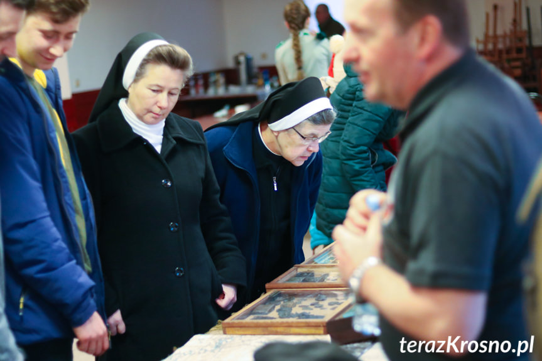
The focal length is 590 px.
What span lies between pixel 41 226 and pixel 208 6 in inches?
376

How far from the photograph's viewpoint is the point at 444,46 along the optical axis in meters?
0.92

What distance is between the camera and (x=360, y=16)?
0.95 metres

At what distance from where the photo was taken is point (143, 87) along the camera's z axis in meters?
2.06

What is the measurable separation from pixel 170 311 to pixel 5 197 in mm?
776

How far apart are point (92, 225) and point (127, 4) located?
7.09 m

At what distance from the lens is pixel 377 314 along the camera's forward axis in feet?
3.70

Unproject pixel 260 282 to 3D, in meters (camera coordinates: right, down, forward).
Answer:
(-0.05, 0.45, 2.57)

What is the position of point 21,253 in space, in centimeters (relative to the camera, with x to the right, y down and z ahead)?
(-67, 20, 156)

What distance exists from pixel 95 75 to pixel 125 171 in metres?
5.92

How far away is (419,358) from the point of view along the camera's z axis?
3.39ft

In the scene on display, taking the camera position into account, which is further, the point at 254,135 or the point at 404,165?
the point at 254,135

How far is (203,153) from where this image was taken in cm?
225

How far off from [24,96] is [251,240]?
115 centimetres

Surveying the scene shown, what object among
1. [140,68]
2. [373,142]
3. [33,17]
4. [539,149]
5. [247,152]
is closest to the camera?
[539,149]

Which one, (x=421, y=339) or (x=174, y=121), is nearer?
(x=421, y=339)

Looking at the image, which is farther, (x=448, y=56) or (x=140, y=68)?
(x=140, y=68)

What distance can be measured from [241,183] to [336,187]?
111 cm

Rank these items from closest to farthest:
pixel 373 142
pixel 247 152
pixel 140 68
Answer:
pixel 140 68 < pixel 247 152 < pixel 373 142

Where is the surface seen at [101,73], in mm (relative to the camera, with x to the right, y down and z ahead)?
(-2225, -1409, 7691)

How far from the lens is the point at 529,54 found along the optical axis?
995 cm

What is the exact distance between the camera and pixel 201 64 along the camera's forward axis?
1032 centimetres

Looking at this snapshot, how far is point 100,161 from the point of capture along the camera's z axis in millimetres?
2051
